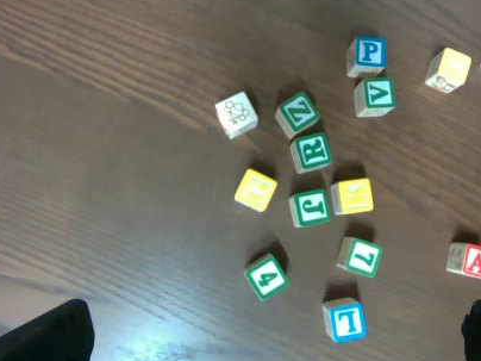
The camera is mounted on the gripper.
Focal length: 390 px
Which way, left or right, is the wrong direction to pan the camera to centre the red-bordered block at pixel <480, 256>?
Left
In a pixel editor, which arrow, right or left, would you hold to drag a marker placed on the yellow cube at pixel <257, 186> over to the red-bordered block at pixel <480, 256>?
Right
